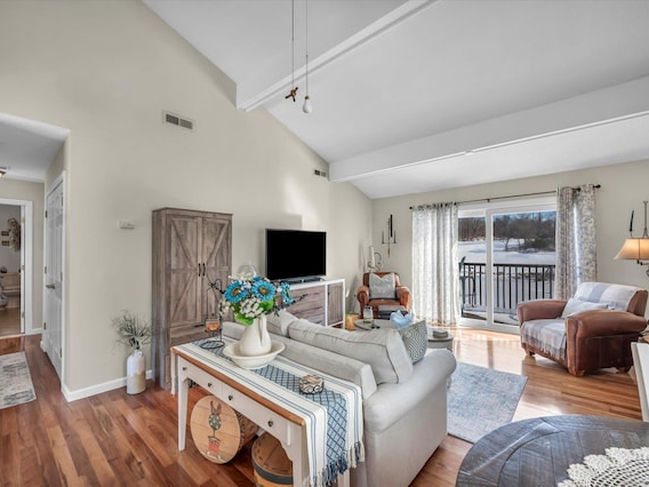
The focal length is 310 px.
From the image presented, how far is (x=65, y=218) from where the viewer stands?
292cm

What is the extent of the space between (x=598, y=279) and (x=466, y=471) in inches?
192

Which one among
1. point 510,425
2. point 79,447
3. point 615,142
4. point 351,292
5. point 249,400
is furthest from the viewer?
point 351,292

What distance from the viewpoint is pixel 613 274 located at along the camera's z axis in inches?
170

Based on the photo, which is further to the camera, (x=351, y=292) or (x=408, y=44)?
(x=351, y=292)

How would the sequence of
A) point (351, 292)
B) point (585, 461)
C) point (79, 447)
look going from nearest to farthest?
point (585, 461) < point (79, 447) < point (351, 292)

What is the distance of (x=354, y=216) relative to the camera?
6383mm

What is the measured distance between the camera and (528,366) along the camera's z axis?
3.72m

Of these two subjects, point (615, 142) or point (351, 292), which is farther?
point (351, 292)

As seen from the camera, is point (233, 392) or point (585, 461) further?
point (233, 392)

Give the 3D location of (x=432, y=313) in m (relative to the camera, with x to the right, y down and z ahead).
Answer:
(2.00, 1.31, 5.86)

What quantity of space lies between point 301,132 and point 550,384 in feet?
14.9

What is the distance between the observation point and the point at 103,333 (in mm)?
3069

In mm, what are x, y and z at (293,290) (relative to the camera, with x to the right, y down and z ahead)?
(-460, 688, 4522)

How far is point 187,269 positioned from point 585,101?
14.6ft

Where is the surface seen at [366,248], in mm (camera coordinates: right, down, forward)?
(881, 110, 6674)

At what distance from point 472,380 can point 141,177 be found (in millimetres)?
4135

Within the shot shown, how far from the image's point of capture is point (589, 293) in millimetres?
3931

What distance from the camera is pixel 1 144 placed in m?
3.24

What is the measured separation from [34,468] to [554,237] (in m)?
6.38

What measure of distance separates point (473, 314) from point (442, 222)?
1778mm

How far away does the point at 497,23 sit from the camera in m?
2.69

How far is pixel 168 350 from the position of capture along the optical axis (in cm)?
315
